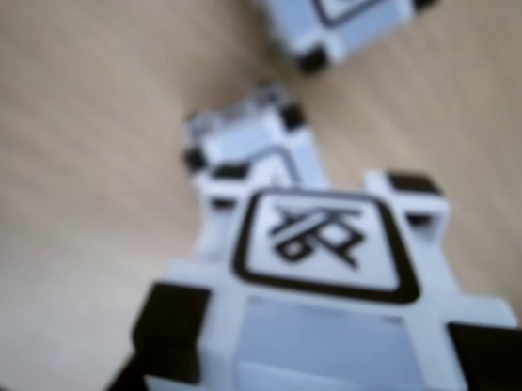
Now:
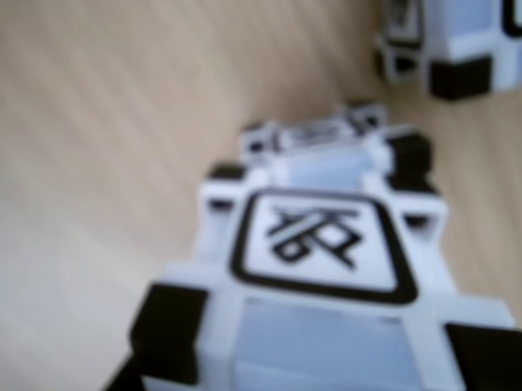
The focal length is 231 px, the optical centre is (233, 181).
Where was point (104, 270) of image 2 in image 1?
[179, 240]
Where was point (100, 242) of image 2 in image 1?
[173, 216]
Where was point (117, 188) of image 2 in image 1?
[178, 170]
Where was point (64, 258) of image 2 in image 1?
[151, 231]
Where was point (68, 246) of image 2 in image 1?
[153, 222]
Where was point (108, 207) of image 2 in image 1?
[175, 186]
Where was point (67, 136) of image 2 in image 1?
[142, 137]
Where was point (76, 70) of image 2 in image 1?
[142, 88]
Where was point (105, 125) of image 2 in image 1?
[165, 123]
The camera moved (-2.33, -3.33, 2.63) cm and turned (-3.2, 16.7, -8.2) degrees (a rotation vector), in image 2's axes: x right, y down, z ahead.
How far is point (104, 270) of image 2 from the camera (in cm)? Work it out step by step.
Match in image 1: (179, 240)
Lens distortion: small
Without the rotation = (179, 240) rotated by (3.2, -16.7, 8.2) degrees = (94, 219)
Disparity in y = 219 - 270 = -51 px
Pixels from centre = 219 - 181 = 38 px
Depth = (focal length × move down - pixels from centre × move ahead) / disparity = (231 × (-3.33) - 38 × 2.63) / (-51) = (-769.23 - 99.94) / (-51) = -869.17 / (-51) = 17.0 cm
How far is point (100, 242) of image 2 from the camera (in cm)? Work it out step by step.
Match in image 1: (173, 216)
Lens distortion: small
Without the rotation = (173, 216) rotated by (3.2, -16.7, 8.2) degrees = (89, 191)
Disparity in y = 191 - 242 = -51 px
Pixels from centre = 191 - 181 = 10 px
Depth = (focal length × move down - pixels from centre × move ahead) / disparity = (231 × (-3.33) - 10 × 2.63) / (-51) = (-769.23 - 26.3) / (-51) = -795.53 / (-51) = 15.6 cm
